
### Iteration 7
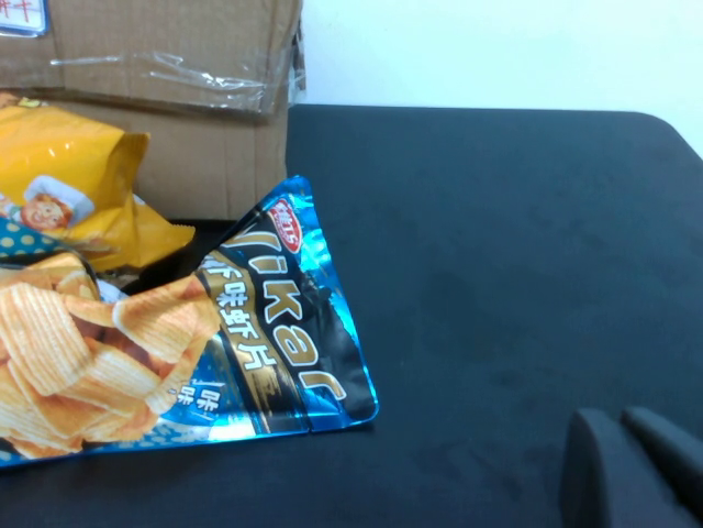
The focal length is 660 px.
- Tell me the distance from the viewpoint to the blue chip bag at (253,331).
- Somewhere near 0.330 m.

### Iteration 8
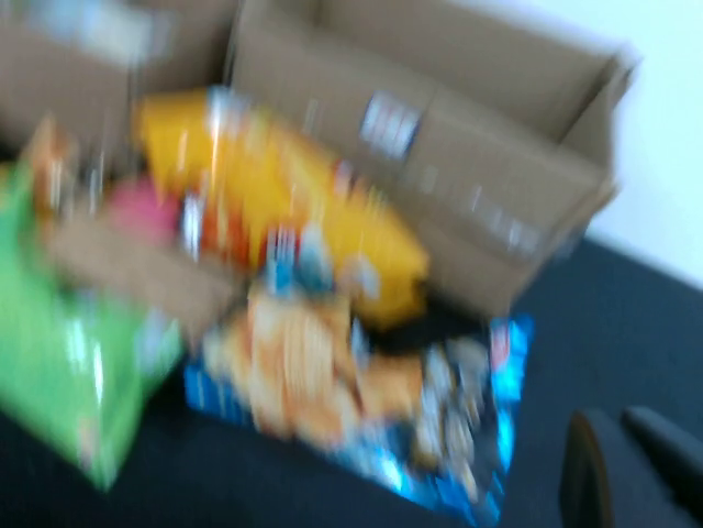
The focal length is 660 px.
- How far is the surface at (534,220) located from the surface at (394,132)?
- That's roughly 0.108 m.
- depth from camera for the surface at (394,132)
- It's about 0.436 m away.
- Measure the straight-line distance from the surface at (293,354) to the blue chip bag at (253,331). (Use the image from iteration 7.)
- About 0.024 m apart.
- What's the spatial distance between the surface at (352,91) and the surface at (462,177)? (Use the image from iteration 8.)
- 0.092 m

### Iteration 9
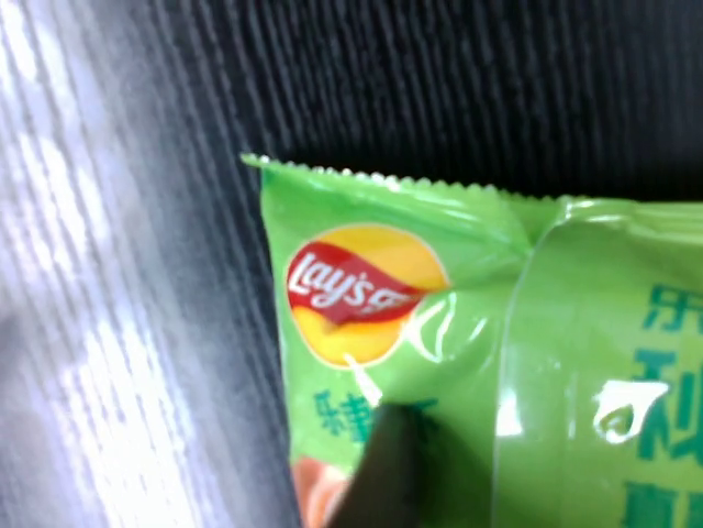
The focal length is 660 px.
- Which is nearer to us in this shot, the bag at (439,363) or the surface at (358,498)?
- That's the surface at (358,498).
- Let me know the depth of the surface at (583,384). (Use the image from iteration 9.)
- Close to 0.095 m.

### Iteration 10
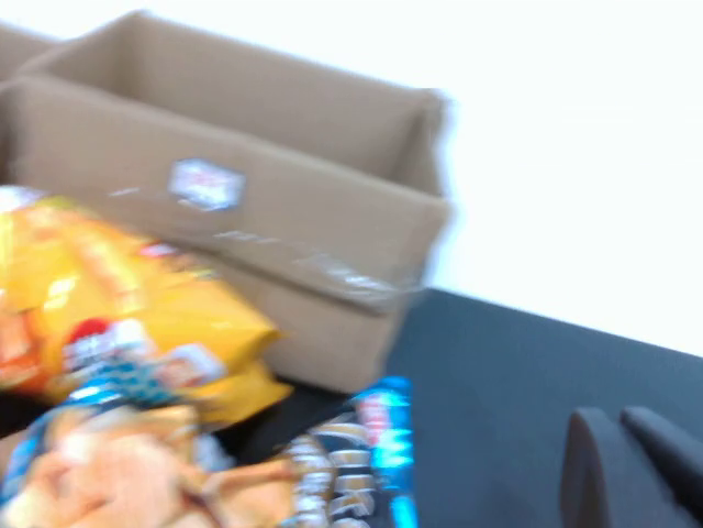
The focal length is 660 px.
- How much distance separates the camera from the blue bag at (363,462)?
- 0.373 m from the camera.
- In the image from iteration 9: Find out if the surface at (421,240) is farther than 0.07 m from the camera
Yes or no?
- Yes
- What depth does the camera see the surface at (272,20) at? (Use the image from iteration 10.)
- 0.536 m, roughly.
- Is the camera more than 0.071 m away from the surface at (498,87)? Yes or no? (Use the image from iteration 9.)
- Yes
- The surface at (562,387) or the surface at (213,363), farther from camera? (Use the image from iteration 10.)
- The surface at (562,387) sits farther back.
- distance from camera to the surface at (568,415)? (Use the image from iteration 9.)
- It's 0.095 m away.
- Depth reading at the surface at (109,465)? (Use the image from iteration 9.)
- The camera is 0.159 m from the surface at (109,465).
